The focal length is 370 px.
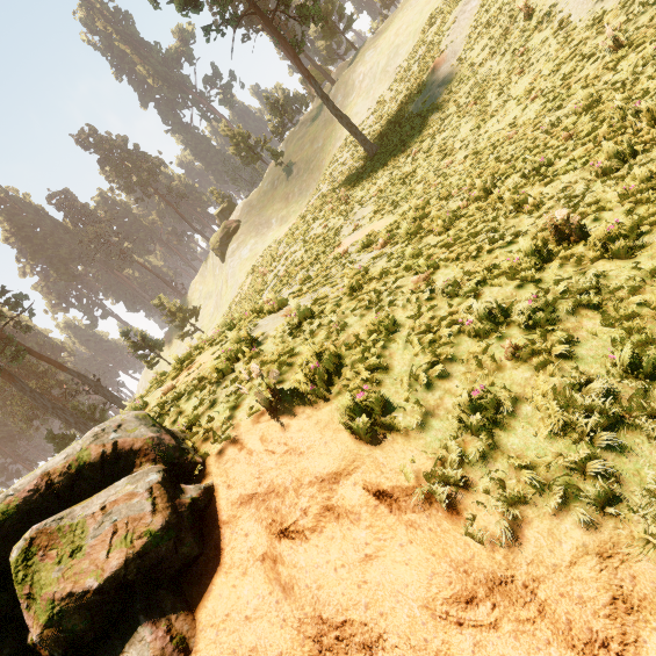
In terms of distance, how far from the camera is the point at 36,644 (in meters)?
3.87

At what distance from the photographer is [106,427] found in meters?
4.94

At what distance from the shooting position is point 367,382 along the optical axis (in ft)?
17.6

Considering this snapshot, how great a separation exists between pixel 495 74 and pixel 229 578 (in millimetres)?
21564

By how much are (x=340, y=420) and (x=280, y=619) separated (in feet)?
7.19

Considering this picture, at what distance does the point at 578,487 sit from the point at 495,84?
19020 millimetres

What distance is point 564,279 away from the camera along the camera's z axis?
18.6 feet

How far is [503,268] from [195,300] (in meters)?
68.0

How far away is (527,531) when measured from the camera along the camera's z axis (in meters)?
3.54

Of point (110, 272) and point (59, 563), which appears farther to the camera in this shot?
point (110, 272)

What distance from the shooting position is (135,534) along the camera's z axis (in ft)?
12.9

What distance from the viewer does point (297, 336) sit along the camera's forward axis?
7331 mm

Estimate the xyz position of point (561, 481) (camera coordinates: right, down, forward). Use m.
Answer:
(2.36, 1.55, 3.72)

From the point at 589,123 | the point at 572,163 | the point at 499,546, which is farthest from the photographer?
the point at 589,123

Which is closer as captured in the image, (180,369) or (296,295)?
(180,369)

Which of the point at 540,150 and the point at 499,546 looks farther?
the point at 540,150

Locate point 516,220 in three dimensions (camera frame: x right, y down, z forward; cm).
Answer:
(400, -229, 795)

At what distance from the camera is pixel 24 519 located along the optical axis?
4.21m

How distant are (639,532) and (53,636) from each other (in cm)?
553

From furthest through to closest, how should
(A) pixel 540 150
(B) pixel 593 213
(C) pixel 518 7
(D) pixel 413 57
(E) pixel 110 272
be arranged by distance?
(E) pixel 110 272 > (D) pixel 413 57 > (C) pixel 518 7 > (A) pixel 540 150 > (B) pixel 593 213

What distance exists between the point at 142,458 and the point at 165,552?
127 cm

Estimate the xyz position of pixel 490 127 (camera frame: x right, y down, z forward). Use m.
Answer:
(6.47, -7.98, 14.93)

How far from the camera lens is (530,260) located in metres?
6.13
